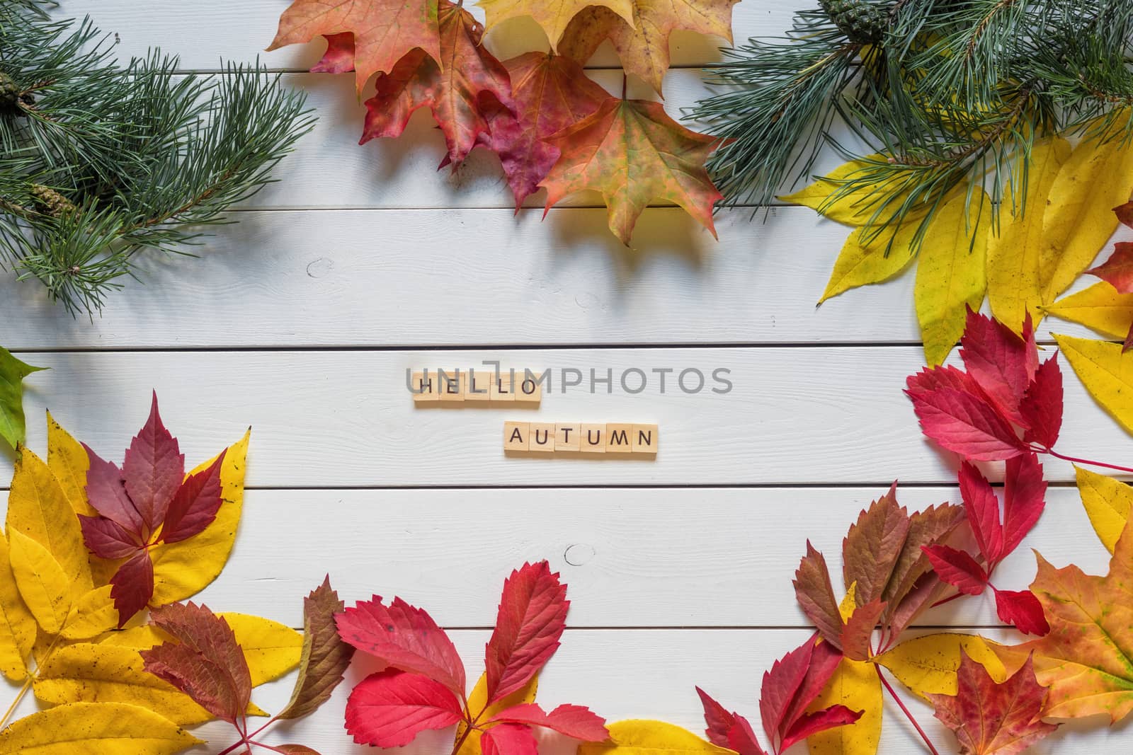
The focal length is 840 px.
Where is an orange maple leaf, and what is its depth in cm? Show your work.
Position in the image: (634, 163)
Edge pixels: (547, 141), (709, 179)
Size in the image = sqrt((709 - 547)**2 + (179 - 141)**2) = 166 px
True size ~ 12.0 cm
Distance = focal length * true size / size in the image = 840 * 12.0 / 166 = 60.7 cm
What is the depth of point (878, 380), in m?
0.63
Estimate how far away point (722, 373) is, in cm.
63.0
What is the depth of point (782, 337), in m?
0.63
